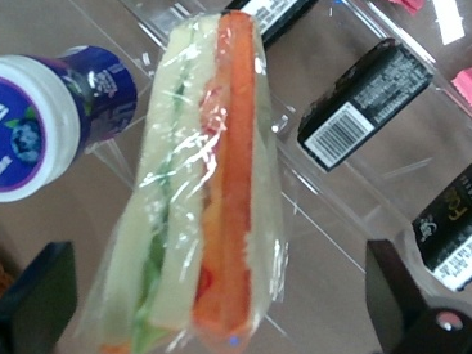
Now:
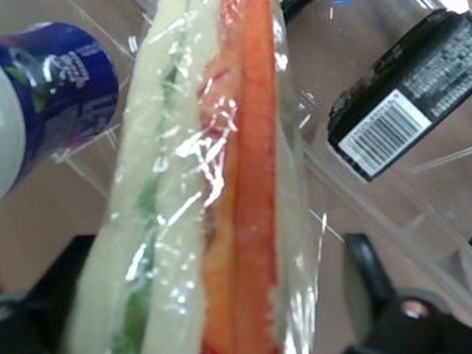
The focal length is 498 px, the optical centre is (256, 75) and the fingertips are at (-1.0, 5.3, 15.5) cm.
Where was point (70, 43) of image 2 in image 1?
[103, 63]
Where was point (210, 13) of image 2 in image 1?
[209, 44]
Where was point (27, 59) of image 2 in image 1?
[77, 77]
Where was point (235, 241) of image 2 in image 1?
[223, 203]
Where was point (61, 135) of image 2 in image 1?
[98, 132]
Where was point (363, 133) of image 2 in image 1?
[323, 134]
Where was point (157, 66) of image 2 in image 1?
[170, 83]
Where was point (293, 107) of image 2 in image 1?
[270, 113]
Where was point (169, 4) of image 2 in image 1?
[178, 36]
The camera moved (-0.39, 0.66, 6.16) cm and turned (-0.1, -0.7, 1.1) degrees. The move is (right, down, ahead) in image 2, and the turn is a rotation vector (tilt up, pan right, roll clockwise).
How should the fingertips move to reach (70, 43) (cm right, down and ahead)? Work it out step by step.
Same point in image 1: (103, 63)
Lens distortion: small
With the camera's turn undone = (103, 63) rotated by (0.1, 0.7, -1.1) degrees = (109, 65)
Disparity in x = 109 - 70 = 39 px
Pixels from centre = 109 - 256 = -147 px
Depth = (focal length * move right - pixels from centre * move ahead) / disparity = (498 * (-0.39) - (-147) * 6.16) / 39 = (-194.22 - (-905.52)) / 39 = 711.3 / 39 = 18.2 cm
Right of the camera = (x - centre x) * depth / focal length = (70 - 256) * 18.2 / 498 = -6.8 cm
Down from the camera = (y - centre y) * depth / focal length = (43 - 75) * 18.2 / 498 = -1.2 cm
Offset = (right, down, depth) - fingertips = (-6.8, -1.2, 18.2) - (-1.0, 5.3, 15.5) = (-5.8, -6.5, 2.7) cm
Between the fingers? no
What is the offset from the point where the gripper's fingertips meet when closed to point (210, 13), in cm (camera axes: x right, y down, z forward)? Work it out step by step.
Same point in image 1: (209, 44)
Lens distortion: small
With the camera's turn undone = (209, 44) rotated by (0.1, 0.7, -1.1) degrees = (215, 44)
Disparity in y = 44 - 13 = 31 px
Pixels from centre = 44 - 75 = -31 px
Depth = (focal length * move down - pixels from centre * move ahead) / disparity = (498 * 0.66 - (-31) * 6.16) / 31 = (328.68 - (-190.96)) / 31 = 519.64 / 31 = 16.8 cm
Right of the camera = (x - centre x) * depth / focal length = (210 - 256) * 16.8 / 498 = -1.6 cm
Down from the camera = (y - centre y) * depth / focal length = (13 - 75) * 16.8 / 498 = -2.1 cm
Offset = (right, down, depth) - fingertips = (-1.6, -2.1, 16.8) - (-1.0, 5.3, 15.5) = (-0.6, -7.4, 1.3) cm
Between the fingers? no
